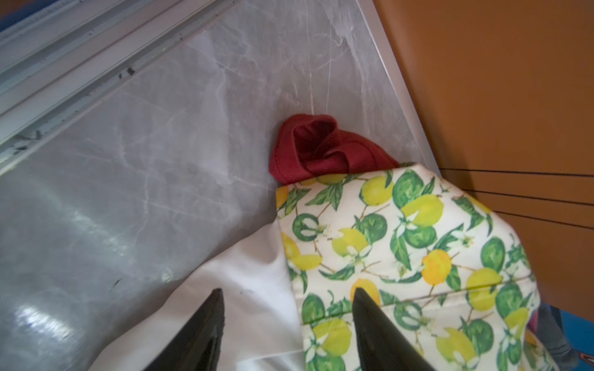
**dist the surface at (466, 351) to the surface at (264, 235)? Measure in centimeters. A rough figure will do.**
15

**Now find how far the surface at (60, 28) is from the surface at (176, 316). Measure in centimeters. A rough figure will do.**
18

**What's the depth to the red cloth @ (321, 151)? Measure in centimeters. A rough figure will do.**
16

